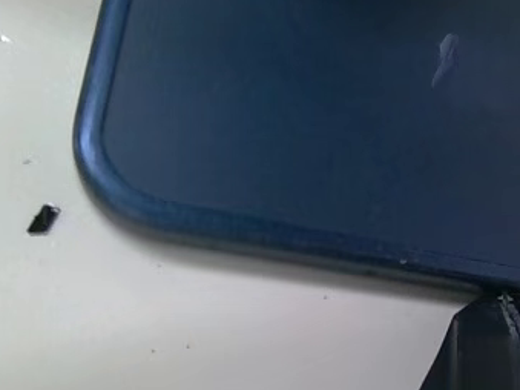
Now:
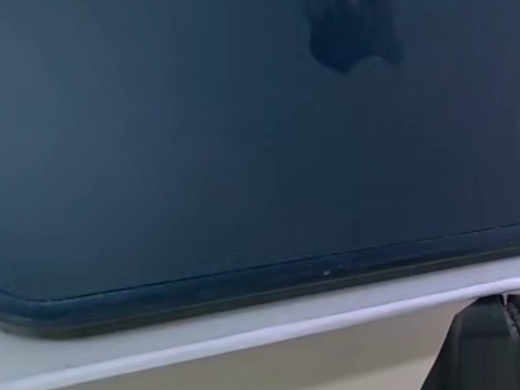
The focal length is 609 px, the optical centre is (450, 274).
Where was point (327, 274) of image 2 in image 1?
moved
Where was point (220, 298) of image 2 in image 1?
moved
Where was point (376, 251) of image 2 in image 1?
moved
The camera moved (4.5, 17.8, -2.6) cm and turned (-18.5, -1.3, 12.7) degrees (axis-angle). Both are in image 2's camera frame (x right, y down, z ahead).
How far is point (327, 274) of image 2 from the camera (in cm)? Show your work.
Match in image 1: it moved, so can't triangulate
Depth ≈ 8.8 cm
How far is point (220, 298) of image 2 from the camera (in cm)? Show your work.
Match in image 1: it moved, so can't triangulate
Depth ≈ 8.3 cm
